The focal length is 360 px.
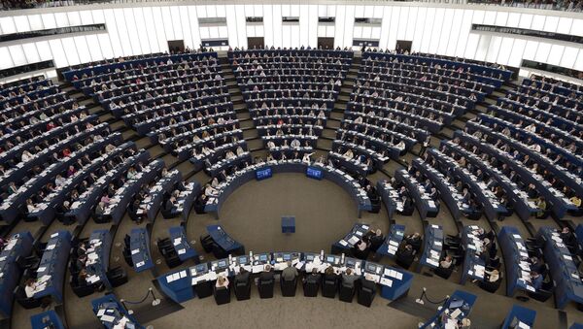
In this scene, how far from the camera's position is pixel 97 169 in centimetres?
1941

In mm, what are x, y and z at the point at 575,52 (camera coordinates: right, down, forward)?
(21095, -8294, 26984)

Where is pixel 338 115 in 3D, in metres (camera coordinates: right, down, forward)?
(3.54, -3.65, 27.33)

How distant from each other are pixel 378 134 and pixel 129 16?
24926 mm

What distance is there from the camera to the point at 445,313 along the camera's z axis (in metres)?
11.4

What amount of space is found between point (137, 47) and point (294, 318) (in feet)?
101

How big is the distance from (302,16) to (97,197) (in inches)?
1081

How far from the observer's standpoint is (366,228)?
15.9 meters

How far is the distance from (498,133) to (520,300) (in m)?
12.0

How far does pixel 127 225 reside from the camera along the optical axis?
16953mm

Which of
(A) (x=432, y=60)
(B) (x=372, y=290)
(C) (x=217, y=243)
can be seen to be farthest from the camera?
(A) (x=432, y=60)

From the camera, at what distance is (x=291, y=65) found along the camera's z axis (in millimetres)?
31391

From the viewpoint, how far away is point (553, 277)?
1344 centimetres

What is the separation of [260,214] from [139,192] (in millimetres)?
6105

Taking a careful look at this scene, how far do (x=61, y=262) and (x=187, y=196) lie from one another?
19.7 ft

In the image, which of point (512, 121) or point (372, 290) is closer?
point (372, 290)

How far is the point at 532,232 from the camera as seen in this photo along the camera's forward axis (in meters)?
16.1

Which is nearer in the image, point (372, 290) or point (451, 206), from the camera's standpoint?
point (372, 290)

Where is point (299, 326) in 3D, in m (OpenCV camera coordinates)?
(0.28, 5.50, 12.33)

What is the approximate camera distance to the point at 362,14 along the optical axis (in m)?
36.1

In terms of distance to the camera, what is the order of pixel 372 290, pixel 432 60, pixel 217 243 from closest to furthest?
pixel 372 290 → pixel 217 243 → pixel 432 60

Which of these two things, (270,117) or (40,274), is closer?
(40,274)

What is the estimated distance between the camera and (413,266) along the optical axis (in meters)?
14.9
